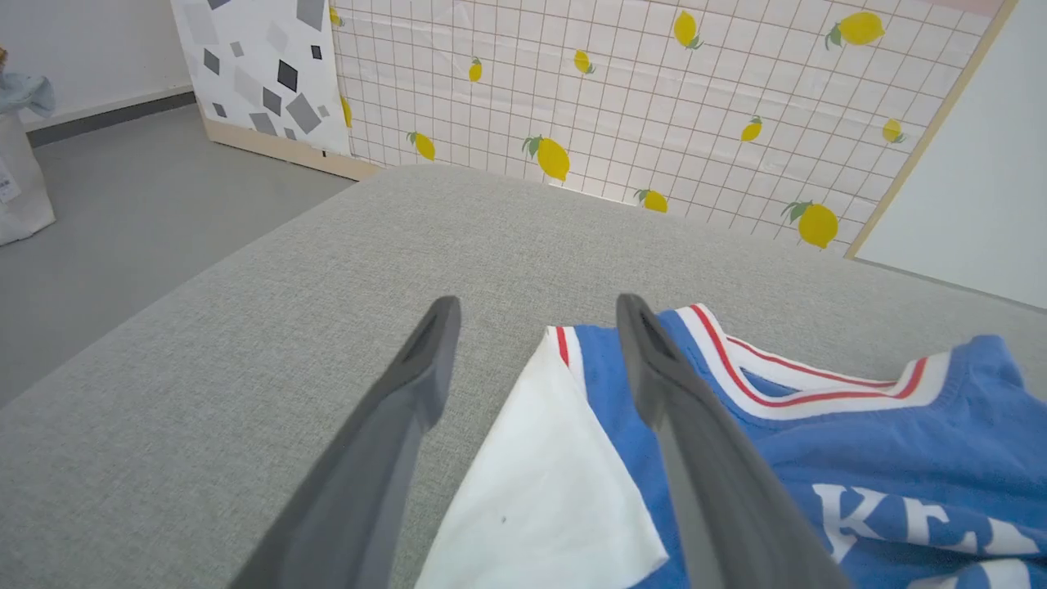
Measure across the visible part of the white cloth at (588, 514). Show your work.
True span: about 8.3 cm
Opposite edges: (476, 454), (667, 556)
Span in pixels = sqrt((667 - 476)^2 + (556 - 454)^2) = 217 px
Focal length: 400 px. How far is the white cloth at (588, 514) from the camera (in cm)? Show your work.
Depth = focal length * true span / span in pixels = 400 * 8.3 / 217 = 15.3 cm
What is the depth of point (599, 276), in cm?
29.7
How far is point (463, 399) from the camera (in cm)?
20.7
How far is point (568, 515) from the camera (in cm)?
15.4
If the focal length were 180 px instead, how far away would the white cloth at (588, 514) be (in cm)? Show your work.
Depth = focal length * true span / span in pixels = 180 * 8.3 / 217 = 6.9 cm
